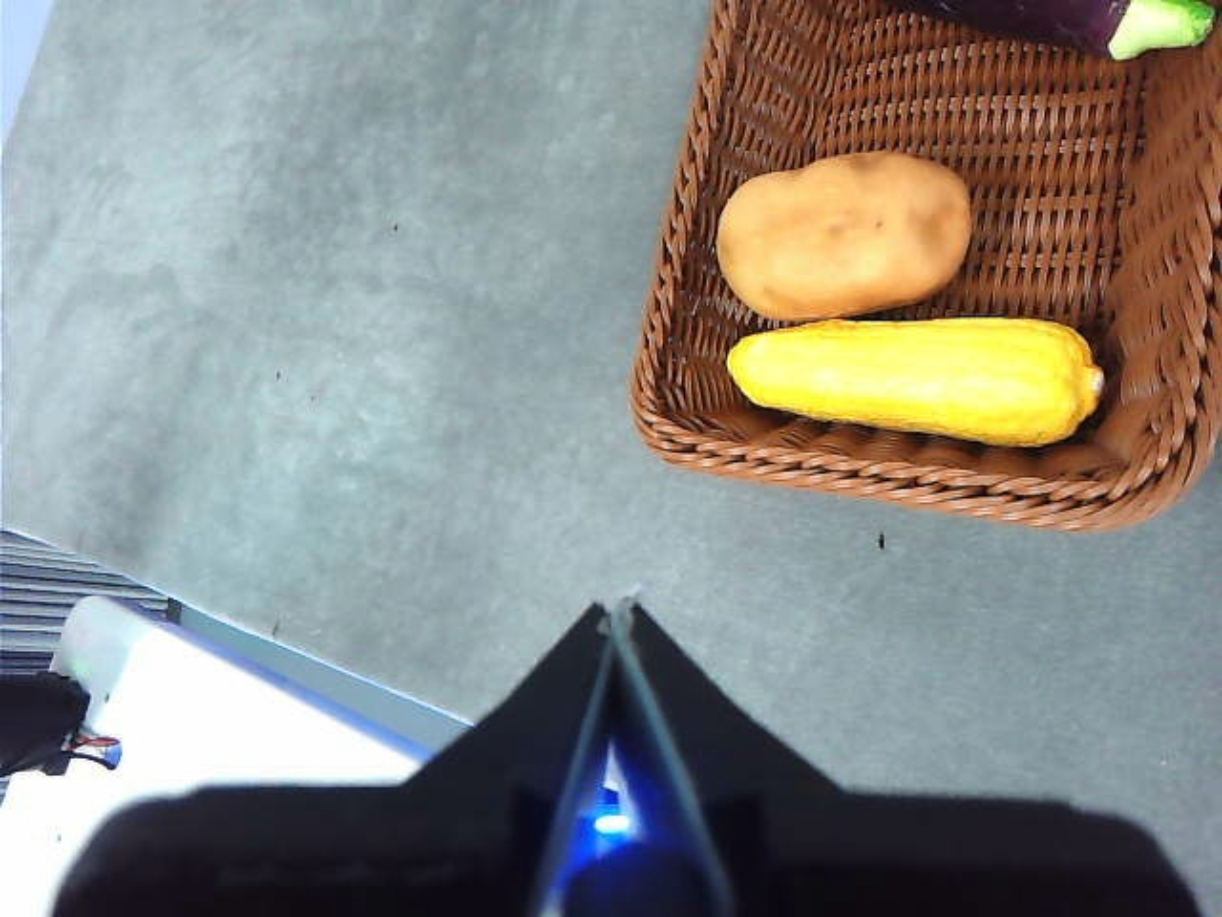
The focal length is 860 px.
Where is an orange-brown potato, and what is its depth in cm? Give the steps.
Pixel: (854, 234)
Edges: (718, 258), (968, 213)
Apparent span = √((968 - 718)² + (258 - 213)²) = 254 px
True span ≈ 8.9 cm
Distance = focal length × true span / apparent span = 860 × 8.9 / 254 = 30.1 cm
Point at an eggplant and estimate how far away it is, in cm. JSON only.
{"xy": [1165, 27], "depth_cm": 27.6}
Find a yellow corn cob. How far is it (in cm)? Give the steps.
Pixel: (990, 381)
Edges: (736, 381), (1102, 381)
Apparent span = 1102 - 736 = 366 px
True span ≈ 12.5 cm
Distance = focal length × true span / apparent span = 860 × 12.5 / 366 = 29.4 cm
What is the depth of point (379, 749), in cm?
44.0
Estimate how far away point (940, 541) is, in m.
0.328
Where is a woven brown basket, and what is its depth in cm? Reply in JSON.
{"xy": [1089, 157], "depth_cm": 32.4}
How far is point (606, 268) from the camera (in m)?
0.432
